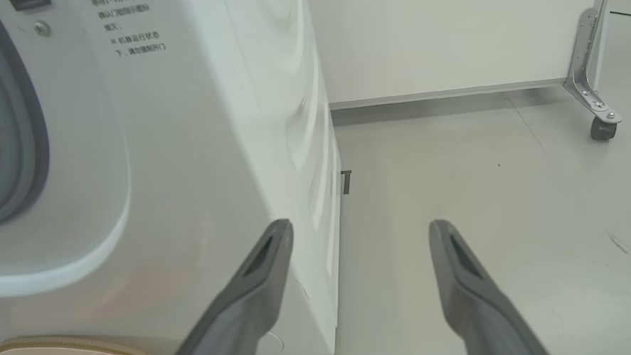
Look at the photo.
[request] please estimate depth for the grey gasket located at column 27, row 121
[a] 0.27 m
[b] 0.56 m
[reply] [a] 0.27 m
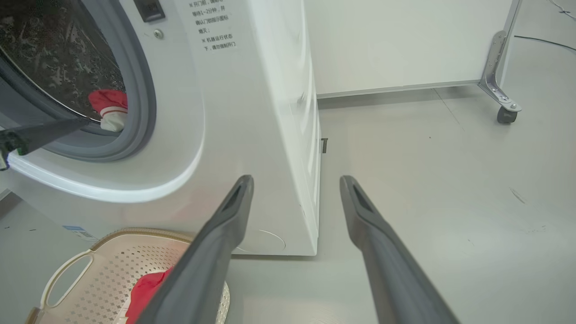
[request] please estimate depth for the caster located at column 505, row 112
[a] 0.14 m
[b] 0.24 m
[c] 0.39 m
[d] 0.65 m
[reply] [d] 0.65 m
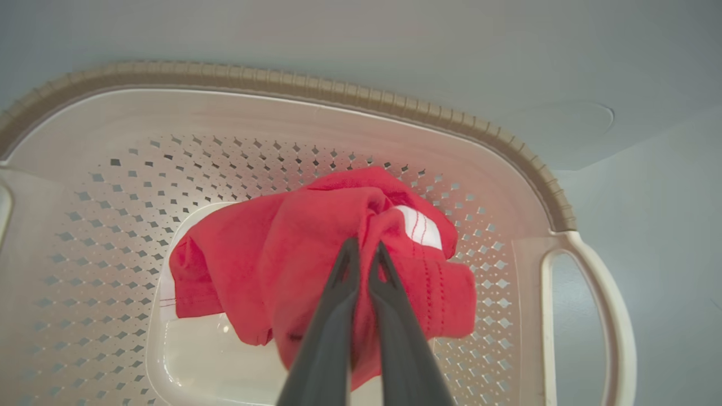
[request] please estimate depth for the spot at column 476, row 110
[a] 0.15 m
[b] 0.09 m
[c] 0.25 m
[reply] [c] 0.25 m
